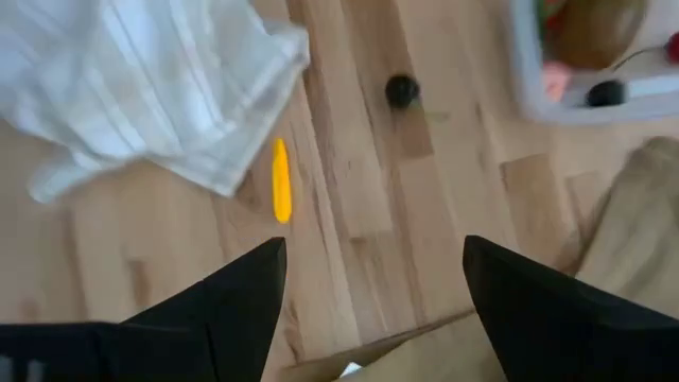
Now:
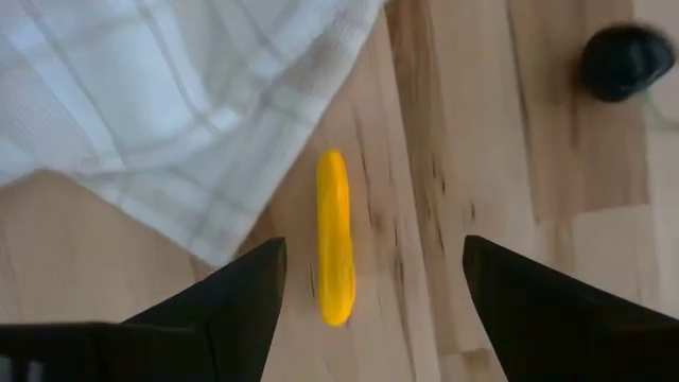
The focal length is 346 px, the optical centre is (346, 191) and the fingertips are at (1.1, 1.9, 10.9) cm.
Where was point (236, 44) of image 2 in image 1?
[233, 91]
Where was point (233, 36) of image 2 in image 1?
[232, 88]
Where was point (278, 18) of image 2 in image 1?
[251, 80]
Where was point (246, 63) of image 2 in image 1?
[238, 100]
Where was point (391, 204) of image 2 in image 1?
[309, 164]
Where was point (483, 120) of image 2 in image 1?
[350, 121]
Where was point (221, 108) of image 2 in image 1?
[227, 121]
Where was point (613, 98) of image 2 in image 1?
[399, 104]
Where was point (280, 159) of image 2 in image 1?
[254, 143]
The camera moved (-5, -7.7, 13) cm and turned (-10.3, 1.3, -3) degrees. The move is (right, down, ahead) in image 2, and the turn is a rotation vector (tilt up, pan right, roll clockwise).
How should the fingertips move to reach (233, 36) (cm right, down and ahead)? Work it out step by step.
In image 1: (232, 88)
Lens distortion: small
Corrected for the turn = (232, 88) rotated by (10.3, -1.3, 3) degrees = (222, 8)
Shift in y = 8 − 36 = -28 px
Pixels from centre = 8 − 191 = -183 px
Depth = (focal length × move down − pixels from centre × move ahead) ÷ shift = (346 × (-7.7) − (-183) × 13) ÷ (-28) = (-2664.2 − (-2379)) ÷ (-28) = -285.2 ÷ (-28) = 10.2 cm
Right of the camera = (x − centre x) × depth ÷ focal length = (233 − 346) × 10.2 ÷ 346 = -3.3 cm
Down from the camera = (y − centre y) × depth ÷ focal length = (36 − 191) × 10.2 ÷ 346 = -4.6 cm
From the fingertips = (right, down, depth) − fingertips = (-3.3, -4.6, 10.2) − (1.1, 1.9, 10.9) = (-4.4, -6.5, -0.7) cm
Would the fingertips close on that exact spot? no
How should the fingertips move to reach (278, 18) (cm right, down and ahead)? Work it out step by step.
In image 1: (251, 80)
Lens distortion: small
Corrected for the turn = (251, 80) rotated by (10.3, -1.3, 3) degrees = (243, 0)
Shift in x = 243 − 278 = -35 px
Pixels from centre = 243 − 346 = -103 px
Depth = (focal length × move right − pixels from centre × move ahead) ÷ shift = (346 × (-5) − (-103) × 13) ÷ (-35) = (-1730 − (-1339)) ÷ (-35) = -391 ÷ (-35) = 11.2 cm
Right of the camera = (x − centre x) × depth ÷ focal length = (278 − 346) × 11.2 ÷ 346 = -2.2 cm
Down from the camera = (y − centre y) × depth ÷ focal length = (18 − 191) × 11.2 ÷ 346 = -5.6 cm
From the fingertips = (right, down, depth) − fingertips = (-2.2, -5.6, 11.2) − (1.1, 1.9, 10.9) = (-3.3, -7.5, 0.3) cm
Would the fingertips close on that exact spot? no
